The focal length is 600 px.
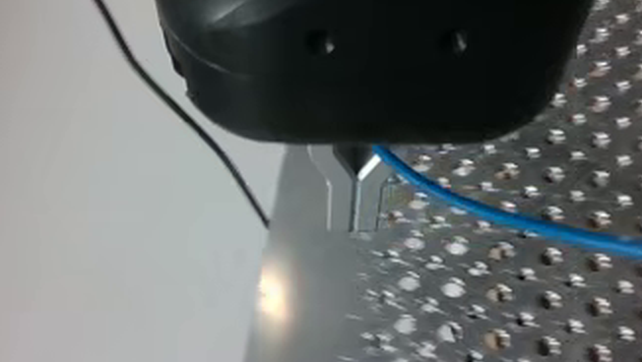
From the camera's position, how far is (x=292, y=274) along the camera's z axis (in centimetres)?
29.3

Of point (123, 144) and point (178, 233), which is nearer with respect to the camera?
point (178, 233)

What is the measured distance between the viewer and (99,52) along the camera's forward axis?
1.252 feet

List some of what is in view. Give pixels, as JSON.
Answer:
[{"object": "cable", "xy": [556, 233]}]

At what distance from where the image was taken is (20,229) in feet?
1.142

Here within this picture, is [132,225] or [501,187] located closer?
[501,187]

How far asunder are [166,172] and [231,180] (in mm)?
40

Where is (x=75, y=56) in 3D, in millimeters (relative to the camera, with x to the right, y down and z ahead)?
(-158, -81, 385)

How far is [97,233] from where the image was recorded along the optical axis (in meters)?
0.335

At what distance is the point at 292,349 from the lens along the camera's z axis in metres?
0.279

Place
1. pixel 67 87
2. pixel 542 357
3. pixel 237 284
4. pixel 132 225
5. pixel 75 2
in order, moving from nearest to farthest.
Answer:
pixel 542 357 → pixel 237 284 → pixel 132 225 → pixel 67 87 → pixel 75 2

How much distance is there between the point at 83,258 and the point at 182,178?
7.0cm

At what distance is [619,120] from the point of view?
0.292 metres

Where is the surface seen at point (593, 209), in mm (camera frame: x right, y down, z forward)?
(126, 13, 279)

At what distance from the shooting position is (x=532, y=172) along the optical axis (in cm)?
29.1

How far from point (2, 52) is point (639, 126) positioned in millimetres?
385

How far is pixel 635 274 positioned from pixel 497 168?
76 mm

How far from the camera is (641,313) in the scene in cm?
25.9
